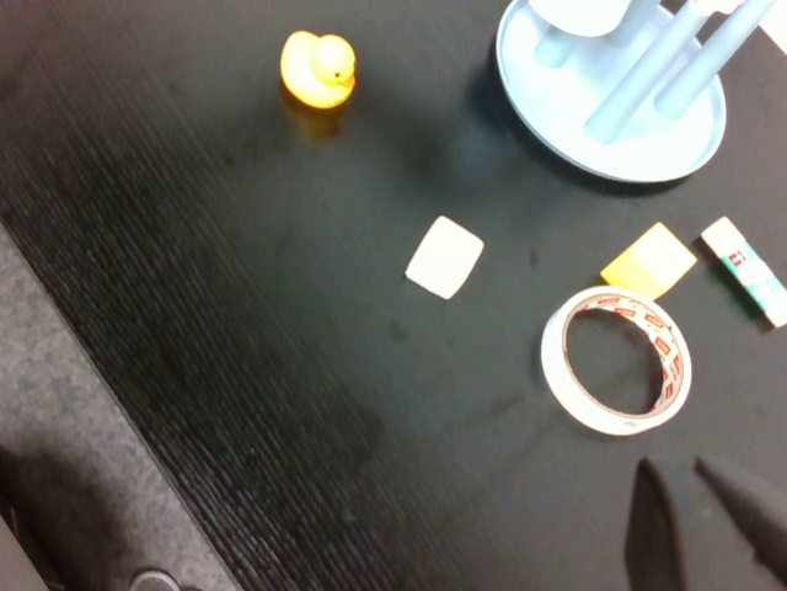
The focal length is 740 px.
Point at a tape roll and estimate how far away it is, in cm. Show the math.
Position in the image: (616, 301)
Endpoints: (561, 306), (671, 416)
Size in the image = sqrt((671 - 561)^2 + (416 - 306)^2) = 156 px
True size ≈ 9.3 cm
Depth = focal length * true size / size in the image = 740 * 9.3 / 156 = 44.1 cm
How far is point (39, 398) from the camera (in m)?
0.999
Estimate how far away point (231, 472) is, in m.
0.398
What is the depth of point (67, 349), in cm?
103.1
